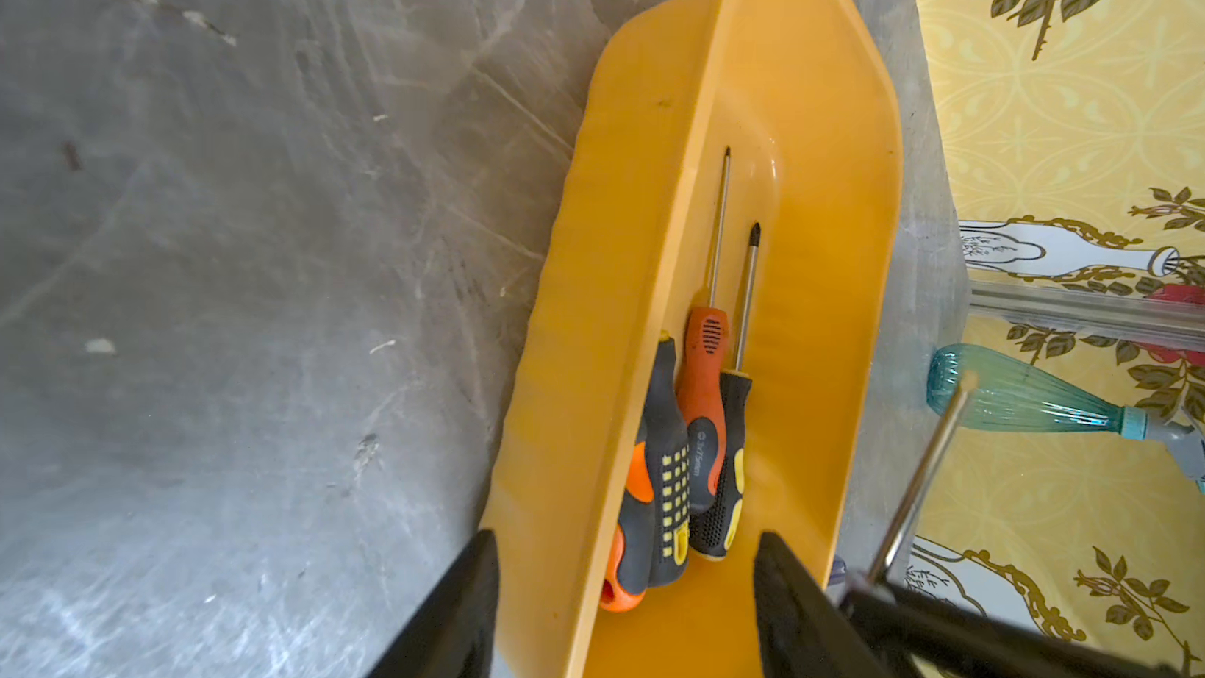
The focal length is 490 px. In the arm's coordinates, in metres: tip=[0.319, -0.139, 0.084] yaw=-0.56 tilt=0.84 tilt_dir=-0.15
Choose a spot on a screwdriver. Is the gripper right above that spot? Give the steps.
Screwdriver: at (715, 524)
Where the gripper would land: (431, 426)
Gap right in the image ≈ 0.121 m
Gap up in the image ≈ -0.078 m
Image right, in the arm's axes = (cos(yaw), sin(yaw)) = (cos(-0.56), sin(-0.56)) = (0.847, -0.531)
Image up, in the arm's axes = (-sin(yaw), cos(yaw)) = (0.531, 0.847)
Move = gap right * image right + gap up * image up = 0.121 * (0.847, -0.531) + (-0.078) * (0.531, 0.847) = (0.061, -0.130) m
Goal = tip + move = (0.319, -0.139) + (0.061, -0.130) = (0.380, -0.269) m
Distance to move = sqrt(0.061^2 + (-0.130)^2) = 0.144 m
Lined up (within 0.02 m)? 0.144 >= 0.02, so no
